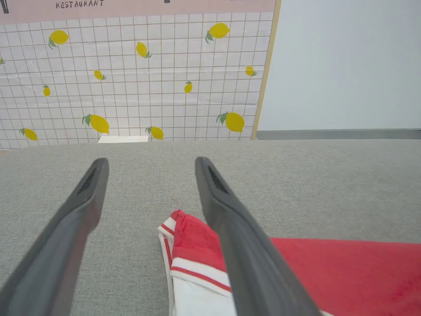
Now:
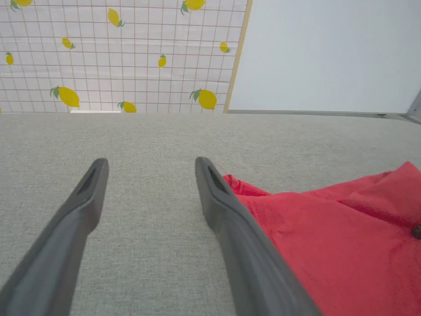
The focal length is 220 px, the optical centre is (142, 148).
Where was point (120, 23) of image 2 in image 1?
[148, 54]
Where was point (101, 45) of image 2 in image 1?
[130, 75]
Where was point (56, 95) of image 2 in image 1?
[88, 122]
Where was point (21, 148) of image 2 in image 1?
[67, 181]
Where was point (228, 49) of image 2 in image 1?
[254, 72]
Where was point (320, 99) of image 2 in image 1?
[355, 116]
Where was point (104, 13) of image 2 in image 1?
[132, 46]
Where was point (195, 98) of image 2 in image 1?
[222, 121]
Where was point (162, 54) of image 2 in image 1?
[188, 81]
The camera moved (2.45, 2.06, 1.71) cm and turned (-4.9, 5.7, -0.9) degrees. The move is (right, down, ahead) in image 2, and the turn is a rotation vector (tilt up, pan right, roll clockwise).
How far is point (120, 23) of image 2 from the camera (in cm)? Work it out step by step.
Match in image 1: (148, 54)
Lens distortion: small
With the camera's turn undone = (148, 54) rotated by (4.9, -5.7, 0.9) degrees = (128, 31)
Parallax in x = 128 - 120 = 8 px, too small to triangulate
Depth by eye ≈ 78.3 cm
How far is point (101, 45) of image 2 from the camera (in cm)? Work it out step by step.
Match in image 1: (130, 75)
Lens distortion: small
With the camera's turn undone = (130, 75) rotated by (4.9, -5.7, 0.9) degrees = (108, 52)
Parallax in x = 108 - 101 = 7 px, too small to triangulate
Depth by eye ≈ 82.3 cm
